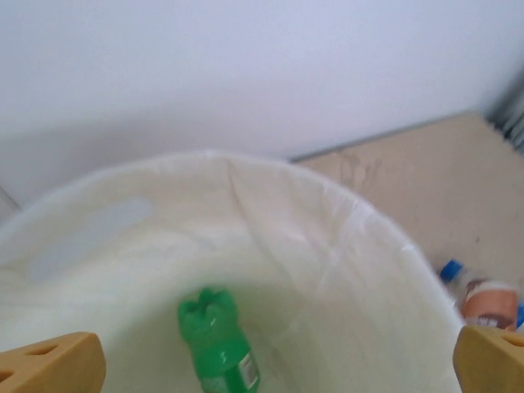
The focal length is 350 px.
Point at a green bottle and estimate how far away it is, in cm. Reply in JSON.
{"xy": [224, 364], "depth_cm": 30.4}
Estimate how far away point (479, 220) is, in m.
0.591
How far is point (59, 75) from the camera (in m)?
0.354
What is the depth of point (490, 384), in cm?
7.8
